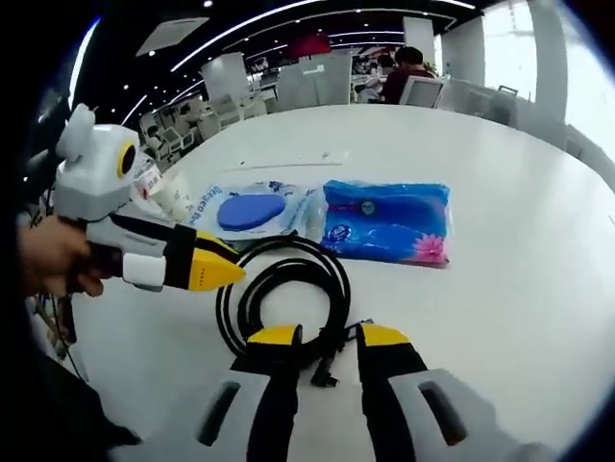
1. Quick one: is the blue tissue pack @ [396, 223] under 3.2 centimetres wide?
No.
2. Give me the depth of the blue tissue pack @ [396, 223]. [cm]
20.2 centimetres.
